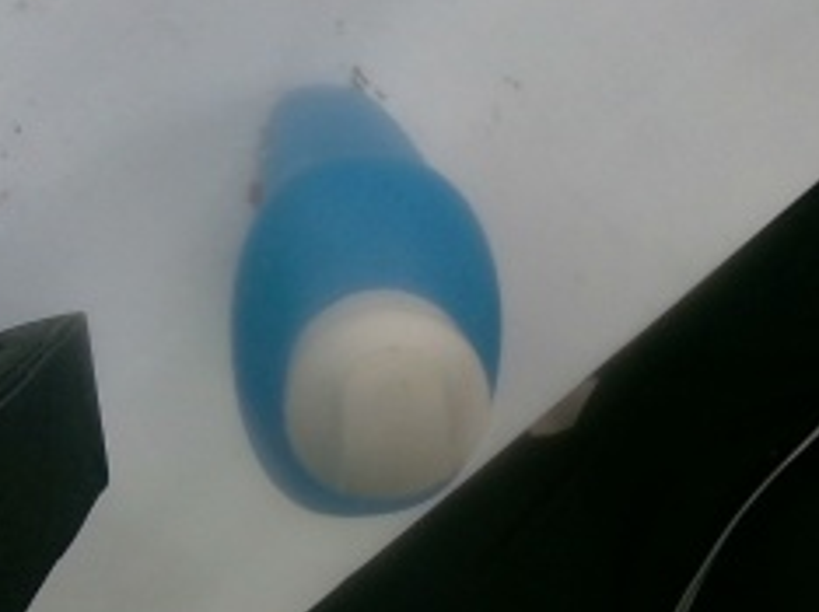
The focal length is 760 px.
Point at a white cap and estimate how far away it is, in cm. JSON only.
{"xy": [390, 382], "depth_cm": 11.7}
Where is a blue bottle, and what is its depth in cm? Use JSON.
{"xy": [369, 292], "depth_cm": 12.6}
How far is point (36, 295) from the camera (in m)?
0.293
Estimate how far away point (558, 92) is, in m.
0.296
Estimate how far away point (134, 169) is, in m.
0.283
